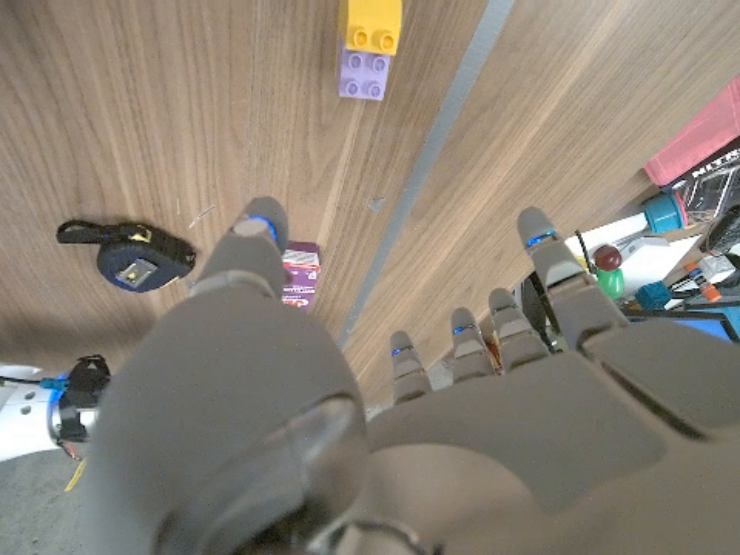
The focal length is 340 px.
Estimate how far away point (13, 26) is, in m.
0.198
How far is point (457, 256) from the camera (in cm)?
46.8
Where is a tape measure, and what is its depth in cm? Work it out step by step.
Pixel: (147, 256)
Opposite edges: (112, 283), (135, 224)
Size in the image = sqrt((135 - 112)^2 + (283 - 224)^2) = 63 px
Actual size: about 5.8 cm
Distance = focal length * actual size / size in the image = 340 * 5.8 / 63 = 31.3 cm
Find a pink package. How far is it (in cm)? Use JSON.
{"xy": [716, 125], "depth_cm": 47.0}
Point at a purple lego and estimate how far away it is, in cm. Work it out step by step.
Pixel: (363, 71)
Opposite edges: (339, 69), (387, 75)
Size in the image = sqrt((387 - 339)^2 + (75 - 69)^2) = 48 px
Actual size: about 3.2 cm
Distance = focal length * actual size / size in the image = 340 * 3.2 / 48 = 22.7 cm
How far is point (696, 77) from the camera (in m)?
0.319
